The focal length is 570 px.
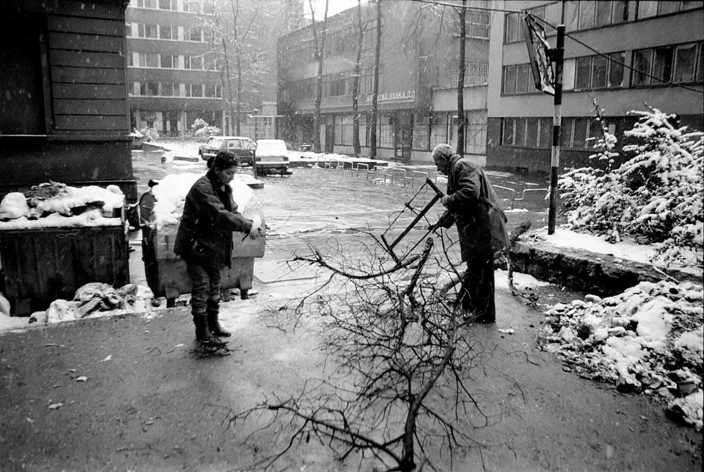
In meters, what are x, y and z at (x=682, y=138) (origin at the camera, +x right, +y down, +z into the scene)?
(4.14, -1.22, 7.18)

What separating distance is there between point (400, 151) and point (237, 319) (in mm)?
37462

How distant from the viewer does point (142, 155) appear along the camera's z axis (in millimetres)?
41031

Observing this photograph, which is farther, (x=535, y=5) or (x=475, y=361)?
(x=535, y=5)

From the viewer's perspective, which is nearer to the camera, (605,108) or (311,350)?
(311,350)

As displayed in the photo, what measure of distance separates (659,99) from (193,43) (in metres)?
48.3

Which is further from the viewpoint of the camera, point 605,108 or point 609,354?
point 605,108

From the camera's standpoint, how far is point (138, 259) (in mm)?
9180

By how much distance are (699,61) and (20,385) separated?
88.0 ft

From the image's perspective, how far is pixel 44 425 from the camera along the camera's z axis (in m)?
3.80

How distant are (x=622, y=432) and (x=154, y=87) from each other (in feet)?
203

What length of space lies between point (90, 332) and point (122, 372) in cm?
119

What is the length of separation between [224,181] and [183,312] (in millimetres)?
1855

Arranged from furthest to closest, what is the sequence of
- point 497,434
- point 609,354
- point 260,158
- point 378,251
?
point 260,158, point 378,251, point 609,354, point 497,434

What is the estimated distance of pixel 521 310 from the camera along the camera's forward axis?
6441 millimetres

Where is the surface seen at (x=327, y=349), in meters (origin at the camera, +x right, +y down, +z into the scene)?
(-0.22, 1.01, 5.13)

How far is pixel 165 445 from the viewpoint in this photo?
3555mm

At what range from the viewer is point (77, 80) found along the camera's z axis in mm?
10648

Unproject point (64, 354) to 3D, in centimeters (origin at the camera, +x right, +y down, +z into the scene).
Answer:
(-254, 105, 507)

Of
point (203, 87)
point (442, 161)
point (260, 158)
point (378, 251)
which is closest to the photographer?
point (442, 161)

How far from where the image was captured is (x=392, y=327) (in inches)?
189

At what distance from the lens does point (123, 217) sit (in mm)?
7117

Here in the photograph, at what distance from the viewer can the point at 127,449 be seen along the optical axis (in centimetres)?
351
